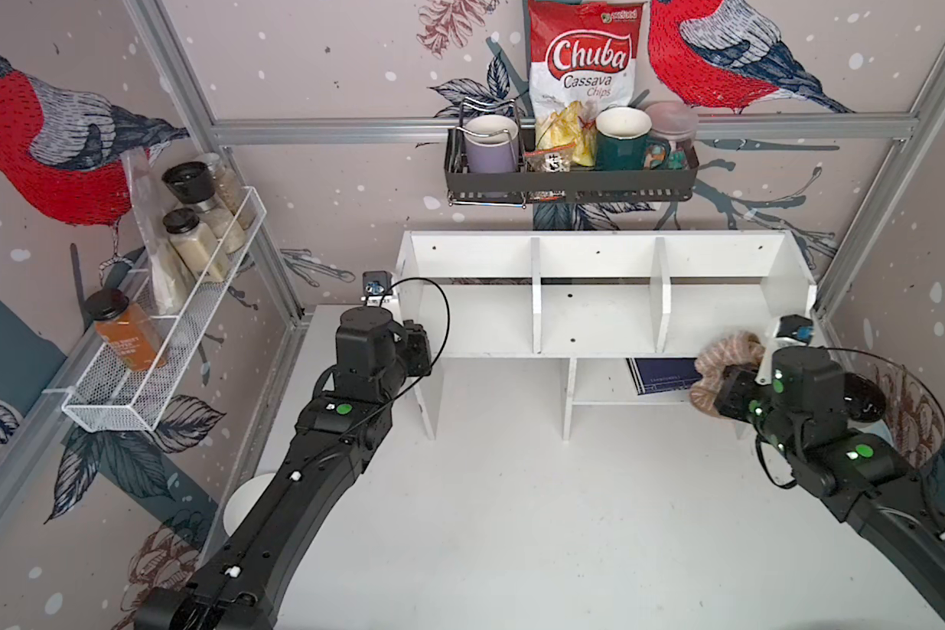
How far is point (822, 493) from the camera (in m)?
0.541
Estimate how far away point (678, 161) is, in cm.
90.5
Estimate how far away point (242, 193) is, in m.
0.892
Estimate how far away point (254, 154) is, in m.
1.002
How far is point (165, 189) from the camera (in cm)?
78.5
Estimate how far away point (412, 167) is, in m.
1.033
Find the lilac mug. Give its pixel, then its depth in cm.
(491, 140), 81.6 cm
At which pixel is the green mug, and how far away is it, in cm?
(624, 140), 81.1 cm
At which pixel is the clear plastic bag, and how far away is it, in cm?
(167, 293), 71.4 cm
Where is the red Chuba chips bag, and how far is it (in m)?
(591, 60), 0.805 m
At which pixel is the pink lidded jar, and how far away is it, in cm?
(675, 124), 85.7 cm
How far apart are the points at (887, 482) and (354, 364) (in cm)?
54.0
